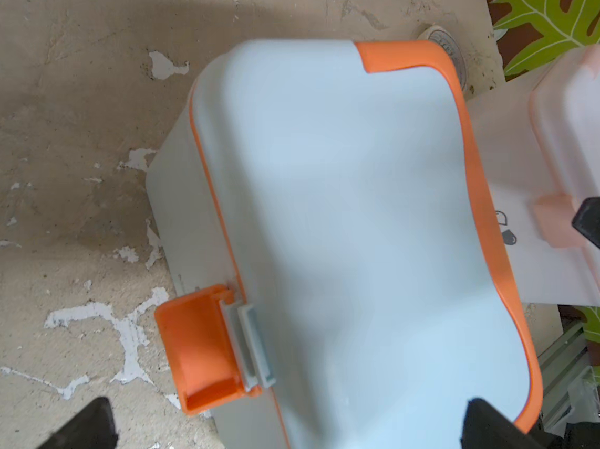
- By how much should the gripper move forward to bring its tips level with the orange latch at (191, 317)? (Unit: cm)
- 5.3 cm
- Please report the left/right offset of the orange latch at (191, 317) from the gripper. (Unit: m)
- left: 0.041 m
